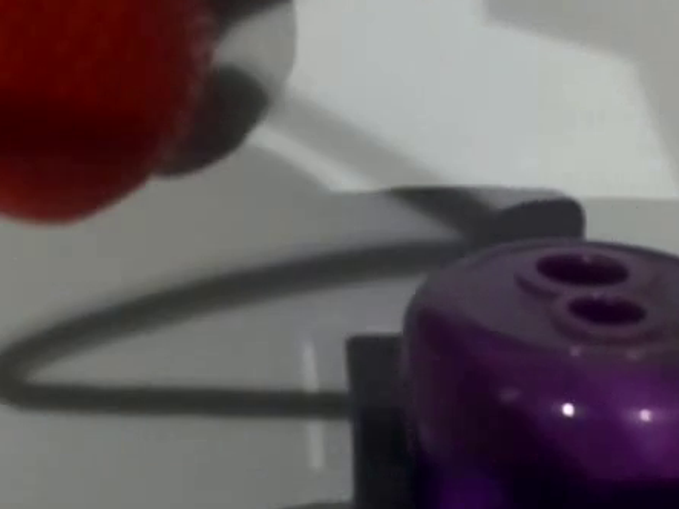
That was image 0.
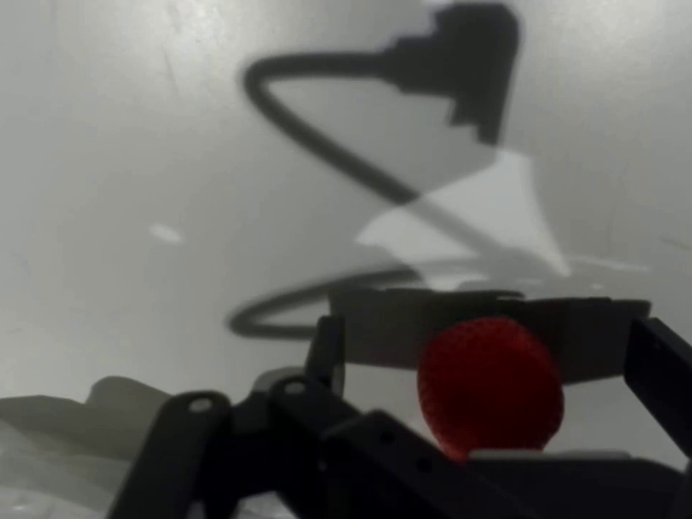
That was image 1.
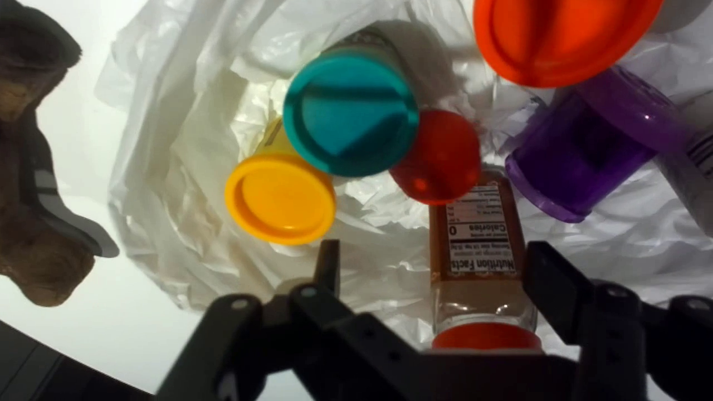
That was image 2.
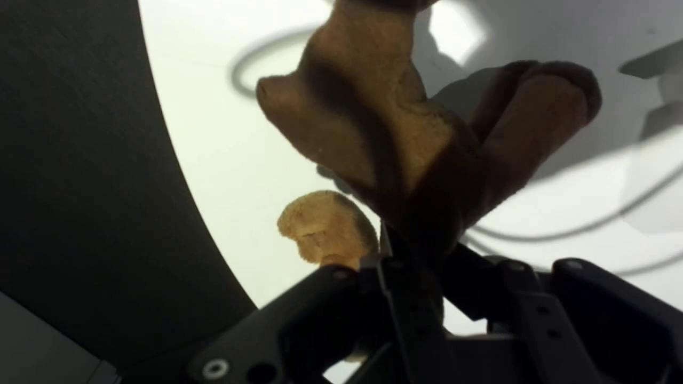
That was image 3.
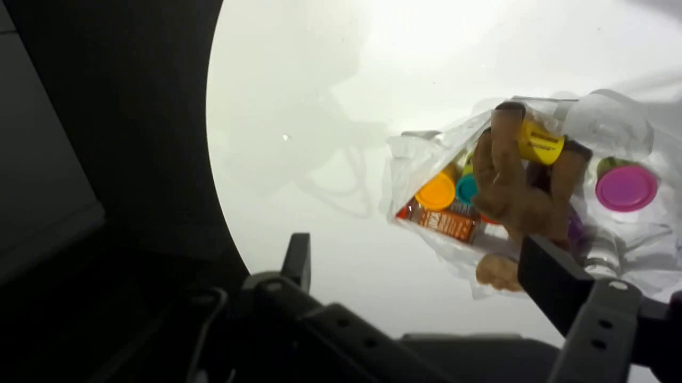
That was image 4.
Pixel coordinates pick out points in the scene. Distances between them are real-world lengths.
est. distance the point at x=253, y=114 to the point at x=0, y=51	2.014 meters
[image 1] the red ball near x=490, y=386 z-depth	0.144 meters
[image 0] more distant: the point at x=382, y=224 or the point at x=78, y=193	the point at x=382, y=224
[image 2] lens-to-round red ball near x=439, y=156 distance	0.171 meters
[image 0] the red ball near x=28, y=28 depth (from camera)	0.126 meters
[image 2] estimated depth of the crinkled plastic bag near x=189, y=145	0.186 meters
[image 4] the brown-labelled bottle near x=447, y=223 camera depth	0.503 meters
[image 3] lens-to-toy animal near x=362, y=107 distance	0.139 meters
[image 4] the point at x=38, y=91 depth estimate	2.025 meters
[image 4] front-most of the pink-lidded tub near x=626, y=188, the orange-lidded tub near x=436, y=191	the pink-lidded tub
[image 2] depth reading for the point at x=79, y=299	0.373 meters
